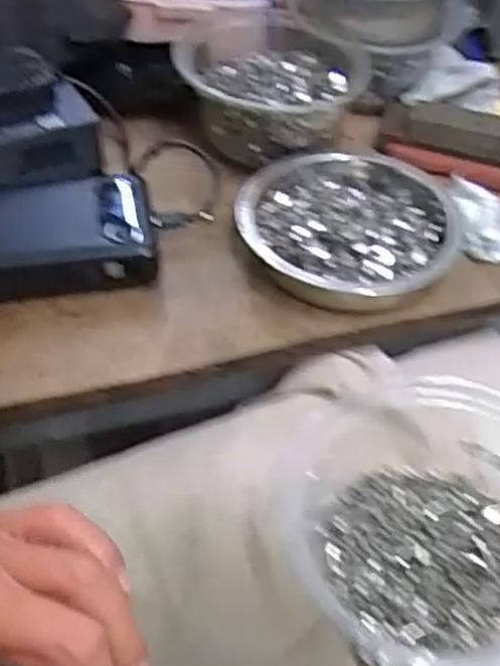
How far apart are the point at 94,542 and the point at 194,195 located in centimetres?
26.8

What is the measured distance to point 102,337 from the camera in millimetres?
402

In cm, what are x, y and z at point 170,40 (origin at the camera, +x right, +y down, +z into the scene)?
(-5.2, -20.3, 55.9)

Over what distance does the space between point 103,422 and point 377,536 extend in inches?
6.92

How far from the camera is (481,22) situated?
0.599 meters

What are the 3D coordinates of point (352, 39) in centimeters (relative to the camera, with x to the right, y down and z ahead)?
(7.0, -19.3, 50.9)

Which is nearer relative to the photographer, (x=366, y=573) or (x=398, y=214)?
(x=366, y=573)

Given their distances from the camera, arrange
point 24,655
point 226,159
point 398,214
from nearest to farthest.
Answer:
point 24,655
point 398,214
point 226,159

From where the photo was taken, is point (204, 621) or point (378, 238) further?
point (378, 238)

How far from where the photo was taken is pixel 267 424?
0.401 metres

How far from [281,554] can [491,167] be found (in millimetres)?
296

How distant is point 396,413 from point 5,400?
7.49 inches

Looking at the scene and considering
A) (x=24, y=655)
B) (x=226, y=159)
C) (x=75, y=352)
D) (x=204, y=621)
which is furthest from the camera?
(x=226, y=159)

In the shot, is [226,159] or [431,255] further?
[226,159]

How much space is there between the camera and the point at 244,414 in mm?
409

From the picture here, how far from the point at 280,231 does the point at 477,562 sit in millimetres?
204

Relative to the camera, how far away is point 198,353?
1.270ft

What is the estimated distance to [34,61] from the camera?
0.477m

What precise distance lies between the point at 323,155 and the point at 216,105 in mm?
70

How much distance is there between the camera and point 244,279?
1.437ft

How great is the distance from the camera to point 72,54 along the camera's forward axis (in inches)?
20.32

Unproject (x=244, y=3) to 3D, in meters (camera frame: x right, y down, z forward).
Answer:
(0.000, -0.225, 0.541)

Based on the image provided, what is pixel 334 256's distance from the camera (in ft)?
1.333
